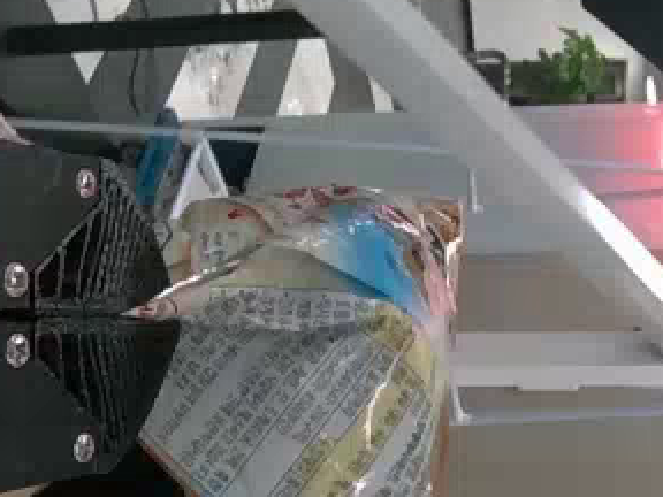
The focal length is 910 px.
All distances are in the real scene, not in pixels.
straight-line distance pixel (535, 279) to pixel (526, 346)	1.62 meters
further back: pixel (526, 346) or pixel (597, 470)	pixel (597, 470)
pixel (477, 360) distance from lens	0.33 meters
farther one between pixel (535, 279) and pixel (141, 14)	pixel (141, 14)
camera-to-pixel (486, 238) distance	2.08 meters
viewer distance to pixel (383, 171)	2.32 meters
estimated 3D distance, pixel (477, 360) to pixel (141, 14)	2.76 meters
